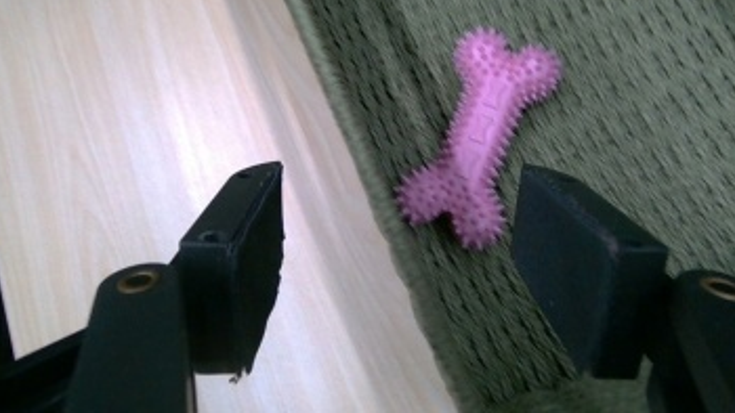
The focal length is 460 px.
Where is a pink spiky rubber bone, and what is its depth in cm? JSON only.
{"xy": [511, 80], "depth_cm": 24.3}
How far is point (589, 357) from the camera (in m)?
0.074
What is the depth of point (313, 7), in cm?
29.2
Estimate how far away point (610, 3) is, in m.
0.275
